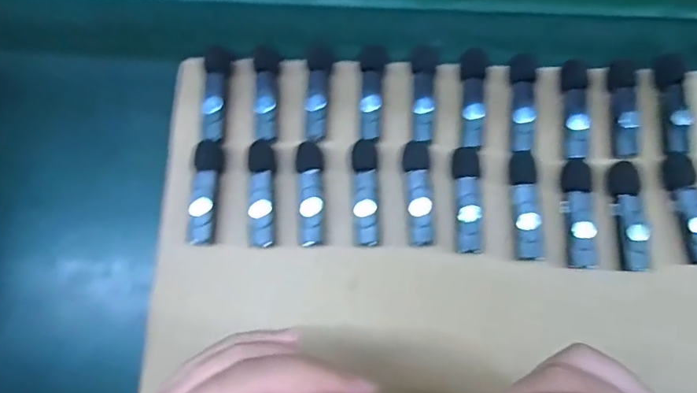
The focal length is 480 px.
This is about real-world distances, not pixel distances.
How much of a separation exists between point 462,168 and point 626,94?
115 millimetres

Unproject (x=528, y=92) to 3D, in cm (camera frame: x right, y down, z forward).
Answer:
(11.5, -6.7, 30.3)

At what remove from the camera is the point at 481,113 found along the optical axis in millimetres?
295

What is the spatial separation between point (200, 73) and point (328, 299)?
0.543ft

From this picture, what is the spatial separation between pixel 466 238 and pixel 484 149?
5.9 centimetres

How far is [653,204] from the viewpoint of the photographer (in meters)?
0.283

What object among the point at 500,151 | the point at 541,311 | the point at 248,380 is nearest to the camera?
the point at 248,380

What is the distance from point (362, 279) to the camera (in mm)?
292

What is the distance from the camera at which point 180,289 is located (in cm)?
29.3

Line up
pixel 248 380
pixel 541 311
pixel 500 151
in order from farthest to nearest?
pixel 500 151 → pixel 541 311 → pixel 248 380

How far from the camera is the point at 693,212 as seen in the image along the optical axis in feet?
0.900

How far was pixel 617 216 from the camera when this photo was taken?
0.282 m

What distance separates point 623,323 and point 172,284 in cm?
26.7

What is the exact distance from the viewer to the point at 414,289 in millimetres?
288

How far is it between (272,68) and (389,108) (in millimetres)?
81

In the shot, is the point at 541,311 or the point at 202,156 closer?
the point at 541,311

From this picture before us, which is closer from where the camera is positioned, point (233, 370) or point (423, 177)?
point (233, 370)

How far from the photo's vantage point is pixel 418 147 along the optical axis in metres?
0.297

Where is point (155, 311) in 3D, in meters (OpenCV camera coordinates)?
(-0.117, 0.069, 0.293)

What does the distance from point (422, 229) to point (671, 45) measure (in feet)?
0.775

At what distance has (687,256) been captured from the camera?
0.279 meters

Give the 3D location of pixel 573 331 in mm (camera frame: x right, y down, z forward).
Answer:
(128, 77, 270)
